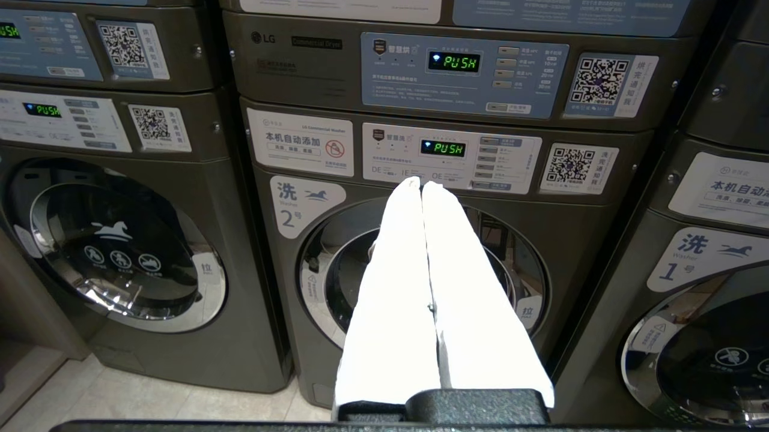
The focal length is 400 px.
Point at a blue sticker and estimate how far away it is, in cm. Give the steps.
Location: (628, 18)
Endpoints: (453, 18), (682, 18)
Span in the image = 682 - 453 = 229 px
True span ≈ 28.2 cm
Distance from the camera = focal length · true span / span in the image = 400 · 28.2 / 229 = 49.3 cm
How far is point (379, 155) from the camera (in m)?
0.655
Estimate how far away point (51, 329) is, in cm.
123.9
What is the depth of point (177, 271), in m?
0.952
